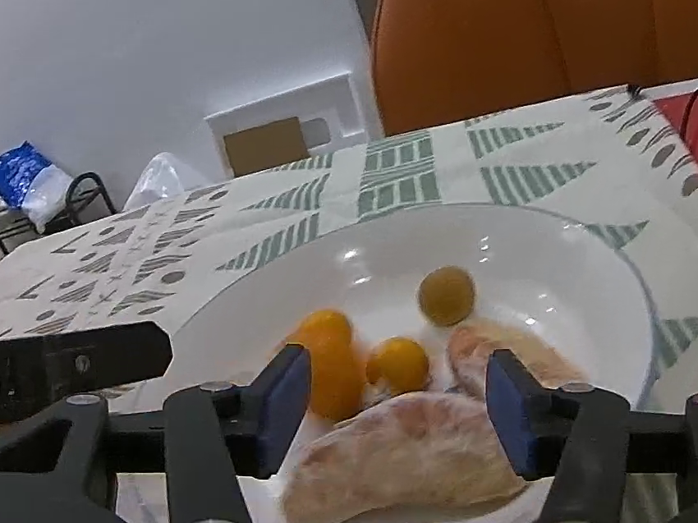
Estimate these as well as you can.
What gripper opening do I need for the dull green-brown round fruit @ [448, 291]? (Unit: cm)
The dull green-brown round fruit @ [448, 291]: about 2.5 centimetres.

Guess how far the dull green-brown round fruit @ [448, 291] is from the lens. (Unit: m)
Around 0.267 metres.

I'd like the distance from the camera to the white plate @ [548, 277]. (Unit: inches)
Depth: 9.9 inches.

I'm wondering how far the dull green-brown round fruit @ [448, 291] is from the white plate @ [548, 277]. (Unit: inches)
They're about 1.8 inches apart.

